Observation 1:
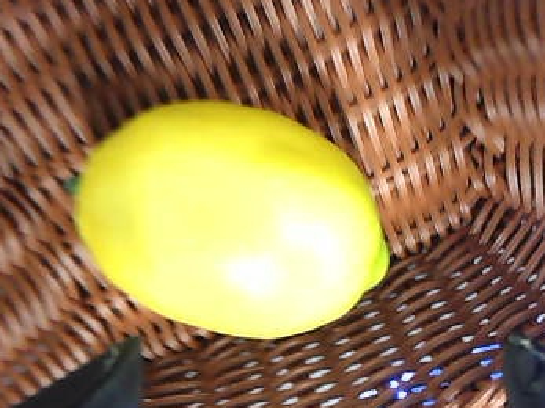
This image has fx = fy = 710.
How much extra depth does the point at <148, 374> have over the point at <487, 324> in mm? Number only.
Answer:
38
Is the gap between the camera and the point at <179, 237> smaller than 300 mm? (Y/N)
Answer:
Y
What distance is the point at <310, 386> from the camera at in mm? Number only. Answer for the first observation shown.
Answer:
203
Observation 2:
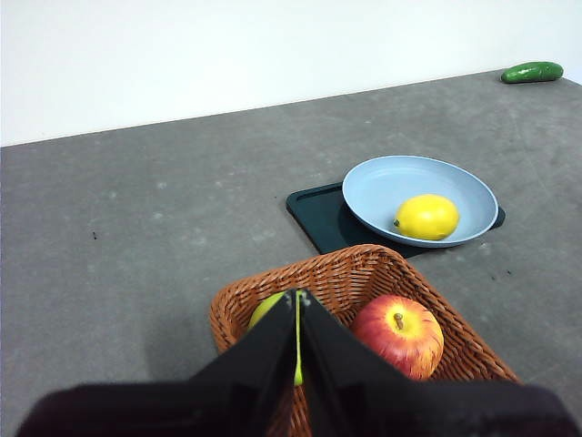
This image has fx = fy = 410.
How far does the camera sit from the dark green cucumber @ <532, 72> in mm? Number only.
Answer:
947
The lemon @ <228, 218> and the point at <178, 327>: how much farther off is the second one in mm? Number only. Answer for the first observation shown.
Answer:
68
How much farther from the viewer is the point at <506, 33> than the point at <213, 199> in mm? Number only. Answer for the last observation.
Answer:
403
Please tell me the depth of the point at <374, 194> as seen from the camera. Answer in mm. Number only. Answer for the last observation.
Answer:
593
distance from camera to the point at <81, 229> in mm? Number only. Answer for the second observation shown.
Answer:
519
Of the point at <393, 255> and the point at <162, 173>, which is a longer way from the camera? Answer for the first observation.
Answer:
point at <393, 255>
